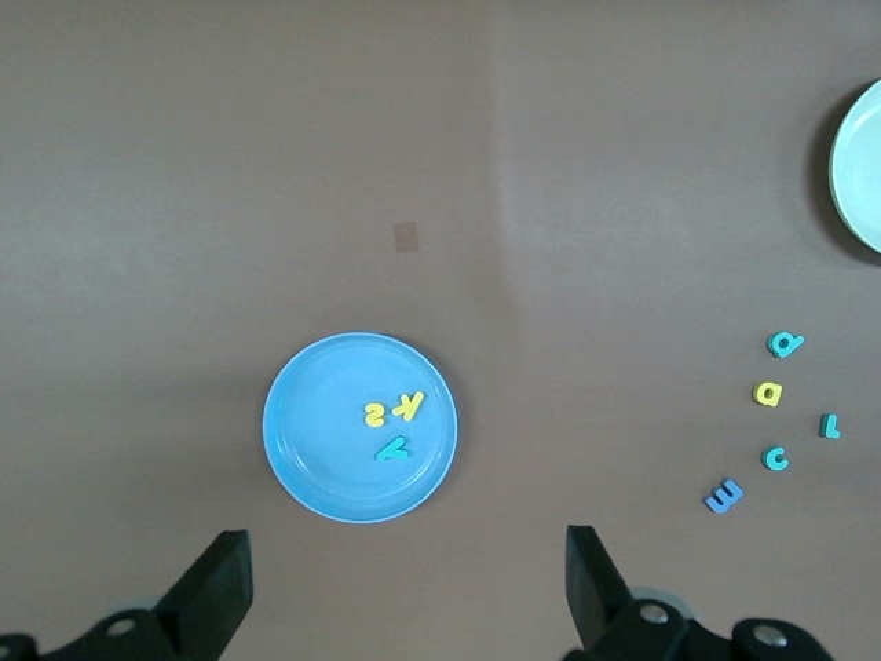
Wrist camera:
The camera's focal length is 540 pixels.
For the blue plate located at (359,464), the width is 19.6cm.
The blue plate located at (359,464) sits 56.4cm from the camera.
